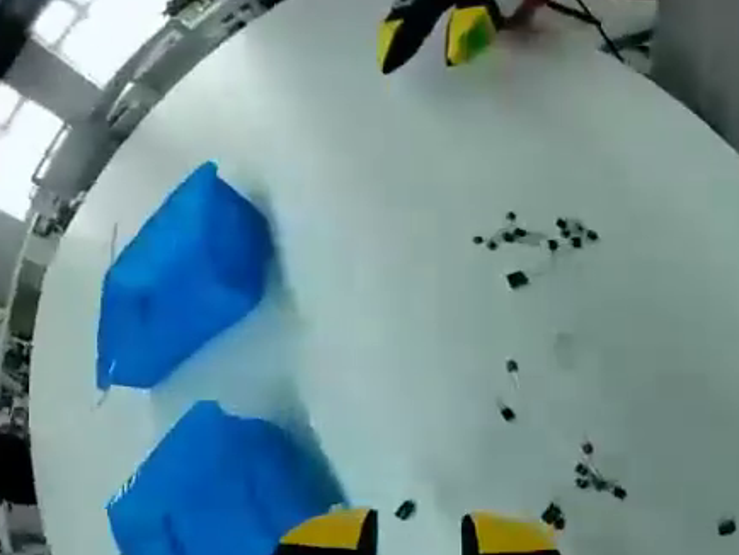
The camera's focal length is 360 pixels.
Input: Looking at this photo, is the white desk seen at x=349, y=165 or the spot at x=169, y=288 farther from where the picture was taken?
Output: the spot at x=169, y=288
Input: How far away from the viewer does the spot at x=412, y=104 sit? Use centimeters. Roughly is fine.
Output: 25 centimetres
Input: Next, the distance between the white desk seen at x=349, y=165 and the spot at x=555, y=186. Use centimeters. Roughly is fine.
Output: 14 centimetres
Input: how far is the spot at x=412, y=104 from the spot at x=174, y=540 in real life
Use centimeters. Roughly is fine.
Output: 38 centimetres
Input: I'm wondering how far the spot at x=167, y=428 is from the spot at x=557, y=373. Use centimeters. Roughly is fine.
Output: 28 centimetres
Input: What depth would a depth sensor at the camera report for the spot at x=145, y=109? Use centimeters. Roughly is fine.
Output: 152 centimetres
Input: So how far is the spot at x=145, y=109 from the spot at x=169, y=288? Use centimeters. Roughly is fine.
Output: 187 centimetres
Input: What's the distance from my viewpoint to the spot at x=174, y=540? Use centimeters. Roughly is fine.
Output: 19 centimetres
